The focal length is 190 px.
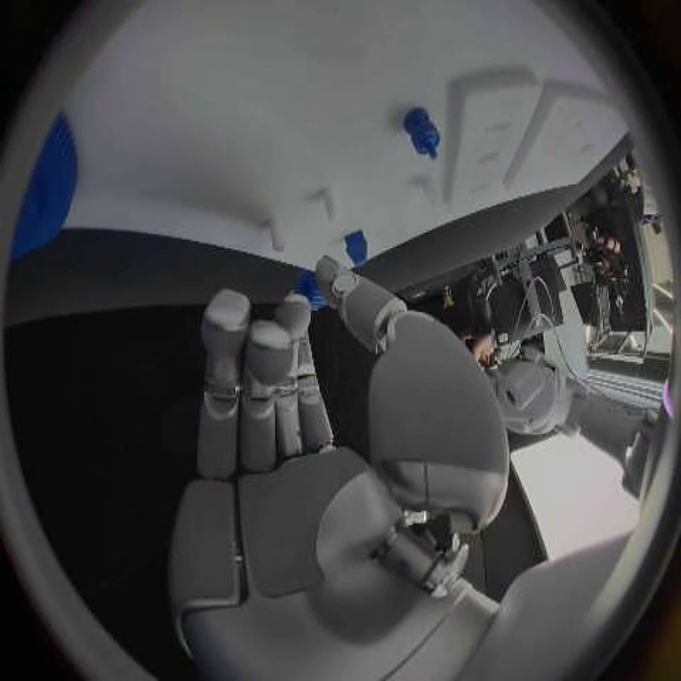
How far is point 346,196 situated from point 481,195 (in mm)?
140

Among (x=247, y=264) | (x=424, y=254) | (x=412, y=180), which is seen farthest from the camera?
(x=424, y=254)

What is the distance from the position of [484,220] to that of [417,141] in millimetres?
243

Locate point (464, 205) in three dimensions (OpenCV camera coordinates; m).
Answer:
(0.135, -0.112, 0.154)

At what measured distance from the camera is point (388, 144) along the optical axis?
8.2cm

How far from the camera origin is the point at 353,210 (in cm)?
13.8

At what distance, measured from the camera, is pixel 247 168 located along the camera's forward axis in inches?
2.90

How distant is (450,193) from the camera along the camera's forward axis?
12.6 centimetres

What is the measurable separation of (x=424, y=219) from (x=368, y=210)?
79 millimetres

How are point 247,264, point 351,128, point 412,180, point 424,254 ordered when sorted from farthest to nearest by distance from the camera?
point 424,254, point 247,264, point 412,180, point 351,128

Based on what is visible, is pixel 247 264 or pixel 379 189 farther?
pixel 247 264

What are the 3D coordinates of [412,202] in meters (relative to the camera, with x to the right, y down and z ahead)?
(0.067, -0.096, 0.143)

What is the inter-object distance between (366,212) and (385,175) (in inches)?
1.52

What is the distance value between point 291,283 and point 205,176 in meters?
0.196

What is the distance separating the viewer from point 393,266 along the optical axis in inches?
13.38

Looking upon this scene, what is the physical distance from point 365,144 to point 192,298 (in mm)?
212

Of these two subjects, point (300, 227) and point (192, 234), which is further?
point (300, 227)

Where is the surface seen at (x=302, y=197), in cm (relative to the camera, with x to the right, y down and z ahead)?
(-2.0, -7.2, 10.8)

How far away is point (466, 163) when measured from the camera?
0.091 metres

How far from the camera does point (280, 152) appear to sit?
73 mm

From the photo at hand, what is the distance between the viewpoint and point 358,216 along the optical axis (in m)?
0.147

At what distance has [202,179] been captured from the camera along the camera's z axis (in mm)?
66

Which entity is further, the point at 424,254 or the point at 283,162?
the point at 424,254
